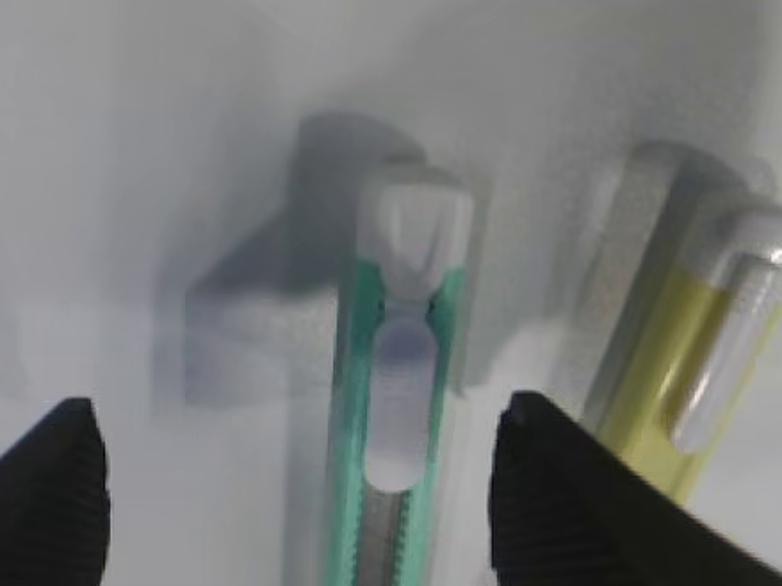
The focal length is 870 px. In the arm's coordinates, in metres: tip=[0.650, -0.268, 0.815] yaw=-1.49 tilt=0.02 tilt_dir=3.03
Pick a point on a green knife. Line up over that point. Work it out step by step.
Green knife: pixel (391, 447)
Spot straight below the gripper: (292, 356)
Error right in the image ≈ 0.014 m
Error up in the image ≈ -0.007 m
Image right, in the arm's axes = (cos(yaw), sin(yaw)) = (cos(-1.49), sin(-1.49)) = (0.081, -0.997)
Image up, in the arm's axes = (-sin(yaw), cos(yaw)) = (0.997, 0.081)
Move = error right × image right + error up × image up = 0.014 × (0.081, -0.997) + (-0.007) × (0.997, 0.081) = (-0.006, -0.015) m
Target = tip + move = (0.650, -0.268) + (-0.006, -0.015) = (0.644, -0.283) m
Distance to move = √((-0.006)² + (-0.015)²) = 0.016 m
Lined up already (within 0.02 m)? 0.016 < 0.02, so yes
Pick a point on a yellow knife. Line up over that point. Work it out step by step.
Yellow knife: pixel (702, 378)
Spot straight below the gripper: (292, 356)
Error right in the image ≈ 0.058 m
Error up in the image ≈ 0.003 m
Image right, in the arm's axes = (cos(yaw), sin(yaw)) = (cos(-1.49), sin(-1.49)) = (0.081, -0.997)
Image up, in the arm's axes = (-sin(yaw), cos(yaw)) = (0.997, 0.081)
Move = error right × image right + error up × image up = 0.058 × (0.081, -0.997) + 0.003 × (0.997, 0.081) = (0.008, -0.058) m
Target = tip + move = (0.650, -0.268) + (0.008, -0.058) = (0.658, -0.326) m
Distance to move = √(0.008² + (-0.058)²) = 0.059 m
Lined up already (within 0.02 m)? 0.059 ≥ 0.02, so no
